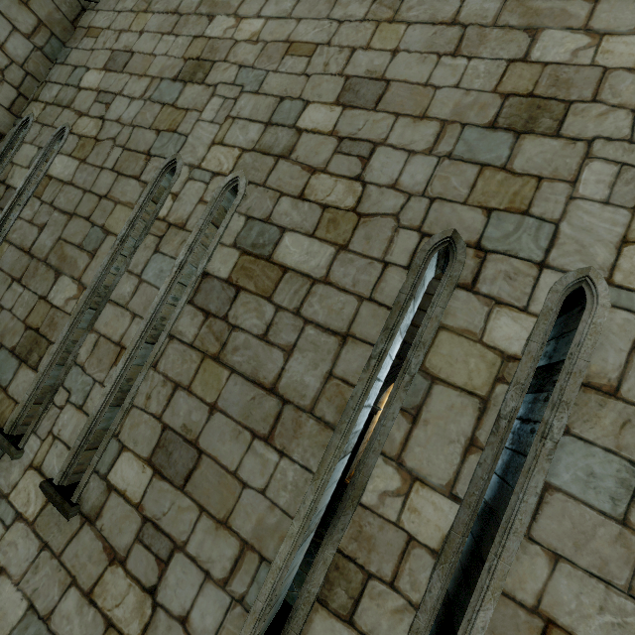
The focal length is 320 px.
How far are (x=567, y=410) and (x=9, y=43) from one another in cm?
812

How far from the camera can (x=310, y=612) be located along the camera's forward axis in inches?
86.5

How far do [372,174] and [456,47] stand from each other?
4.96 ft

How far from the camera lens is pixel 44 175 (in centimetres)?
440

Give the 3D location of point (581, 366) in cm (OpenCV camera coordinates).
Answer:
(174, 32, 209)

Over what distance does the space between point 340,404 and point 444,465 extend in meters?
0.83

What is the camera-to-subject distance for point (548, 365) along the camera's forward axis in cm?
244

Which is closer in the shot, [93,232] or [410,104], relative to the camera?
[410,104]

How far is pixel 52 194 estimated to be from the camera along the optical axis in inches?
167

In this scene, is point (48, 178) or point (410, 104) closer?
point (410, 104)

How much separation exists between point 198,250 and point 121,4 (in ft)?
15.9

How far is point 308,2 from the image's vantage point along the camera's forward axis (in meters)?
3.77

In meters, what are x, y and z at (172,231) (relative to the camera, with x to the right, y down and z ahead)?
(-1.58, -0.93, 3.46)

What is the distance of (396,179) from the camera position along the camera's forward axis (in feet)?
9.34

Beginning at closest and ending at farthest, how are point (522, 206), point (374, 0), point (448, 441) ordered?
point (448, 441), point (522, 206), point (374, 0)

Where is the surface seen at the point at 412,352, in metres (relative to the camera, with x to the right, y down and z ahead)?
(0.73, 0.27, 2.46)

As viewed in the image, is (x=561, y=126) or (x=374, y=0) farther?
(x=374, y=0)

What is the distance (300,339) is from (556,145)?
2.58 metres

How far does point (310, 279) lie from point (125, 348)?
203 centimetres

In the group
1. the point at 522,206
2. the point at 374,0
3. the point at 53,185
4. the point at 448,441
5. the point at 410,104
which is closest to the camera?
the point at 448,441

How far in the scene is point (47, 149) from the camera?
4555 mm

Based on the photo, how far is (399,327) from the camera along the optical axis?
254 cm

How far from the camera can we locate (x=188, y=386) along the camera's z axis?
2928 millimetres
